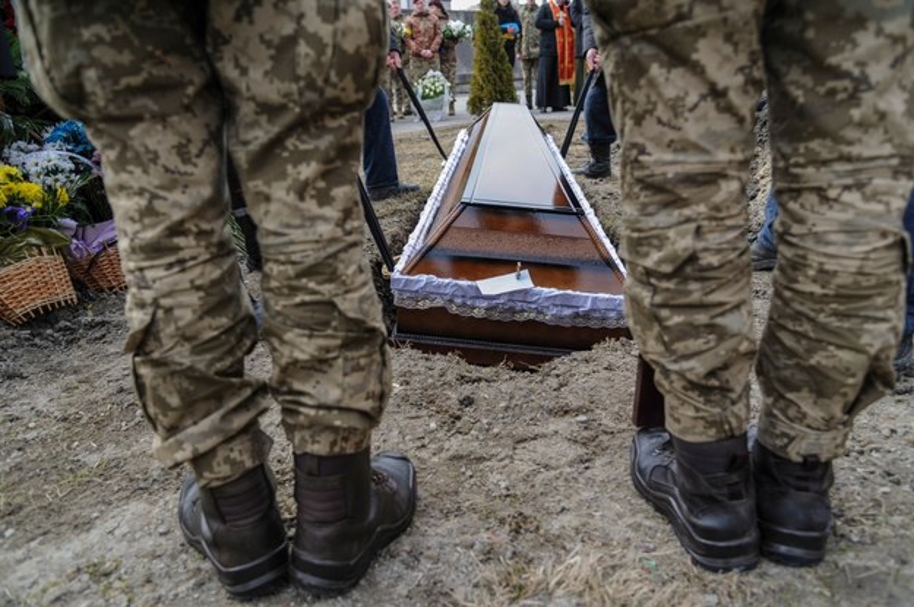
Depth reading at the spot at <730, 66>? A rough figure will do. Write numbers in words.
one hundred twenty-four centimetres
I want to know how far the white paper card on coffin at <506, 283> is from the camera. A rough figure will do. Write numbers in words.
two hundred ten centimetres
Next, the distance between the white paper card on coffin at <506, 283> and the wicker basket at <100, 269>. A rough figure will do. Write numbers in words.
one hundred eighteen centimetres
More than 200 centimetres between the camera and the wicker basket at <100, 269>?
yes
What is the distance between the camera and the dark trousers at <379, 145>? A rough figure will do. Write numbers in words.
three hundred fifty-six centimetres
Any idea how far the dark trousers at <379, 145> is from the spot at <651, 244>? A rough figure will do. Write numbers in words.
two hundred thirty-nine centimetres
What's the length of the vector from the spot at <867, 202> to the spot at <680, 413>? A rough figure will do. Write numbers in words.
thirty-nine centimetres
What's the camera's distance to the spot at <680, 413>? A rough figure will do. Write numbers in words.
one hundred thirty-five centimetres
